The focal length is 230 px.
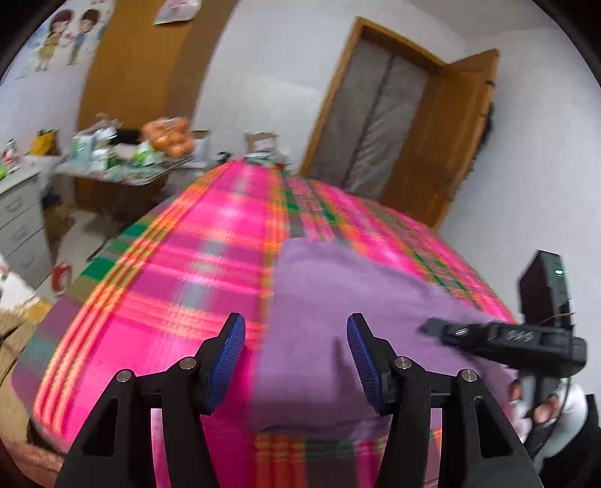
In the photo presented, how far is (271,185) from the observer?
523 mm

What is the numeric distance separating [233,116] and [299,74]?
61.3 centimetres

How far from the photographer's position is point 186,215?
0.934 feet

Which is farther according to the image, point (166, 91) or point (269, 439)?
point (166, 91)

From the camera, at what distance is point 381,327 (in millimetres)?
194

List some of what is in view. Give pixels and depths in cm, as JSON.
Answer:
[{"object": "pink plaid sheet", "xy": [195, 262], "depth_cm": 21.4}, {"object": "purple knit garment", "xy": [330, 319], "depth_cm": 18.5}]

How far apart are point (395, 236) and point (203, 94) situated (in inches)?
71.49

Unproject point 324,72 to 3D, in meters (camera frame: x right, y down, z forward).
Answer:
(0.191, -1.414, 1.337)

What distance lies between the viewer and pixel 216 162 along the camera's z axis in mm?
1637

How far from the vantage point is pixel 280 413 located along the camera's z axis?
4.51 inches

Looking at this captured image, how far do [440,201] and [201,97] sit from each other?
1875 mm

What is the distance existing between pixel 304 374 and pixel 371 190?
88.17 inches

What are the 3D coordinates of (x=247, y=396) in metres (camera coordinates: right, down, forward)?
(-0.032, 0.087, 0.123)

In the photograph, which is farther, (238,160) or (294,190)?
(238,160)

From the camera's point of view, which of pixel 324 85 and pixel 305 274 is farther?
pixel 324 85

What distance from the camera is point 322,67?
51.82 inches

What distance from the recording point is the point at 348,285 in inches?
8.98

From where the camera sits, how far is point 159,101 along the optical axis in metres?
0.936
